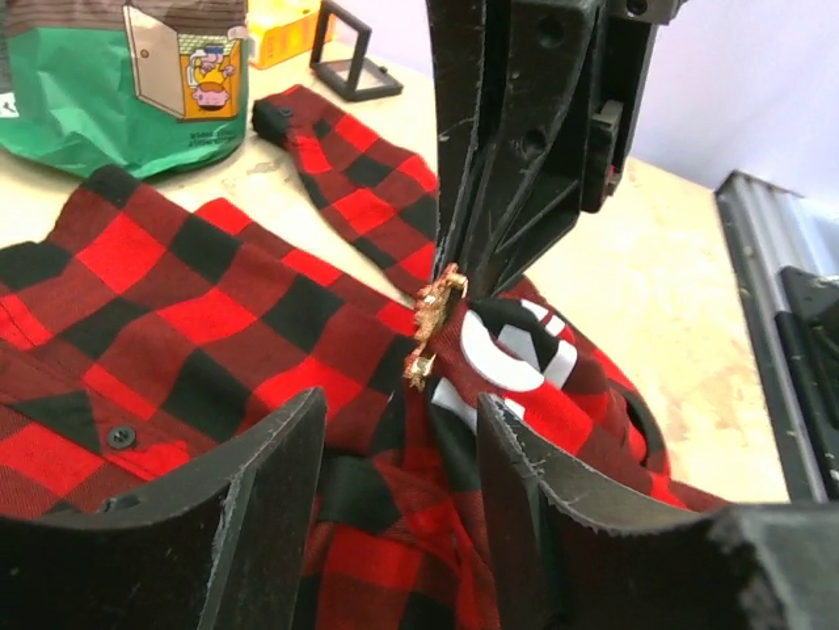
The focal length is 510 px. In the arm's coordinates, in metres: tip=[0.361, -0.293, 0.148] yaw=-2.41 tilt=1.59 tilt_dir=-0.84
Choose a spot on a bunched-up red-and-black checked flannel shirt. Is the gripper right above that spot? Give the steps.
Bunched-up red-and-black checked flannel shirt: at (161, 324)
Going straight down, the gripper lands at: (375, 481)
Error right in the image ≈ -0.115 m
Error up in the image ≈ 0.104 m
Image right, in the arm's axes = (cos(yaw), sin(yaw)) = (cos(-2.41), sin(-2.41)) = (-0.744, -0.668)
Image up, in the arm's axes = (-sin(yaw), cos(yaw)) = (0.668, -0.744)
Move = error right × image right + error up × image up = -0.115 × (-0.744, -0.668) + 0.104 × (0.668, -0.744) = (0.155, -0.001) m
Goal = tip + move = (0.361, -0.293) + (0.155, -0.001) = (0.516, -0.294) m
Length of the move = √(0.155² + (-0.001)²) = 0.155 m
Lined up (within 0.02 m)? 0.155 ≥ 0.02, so no
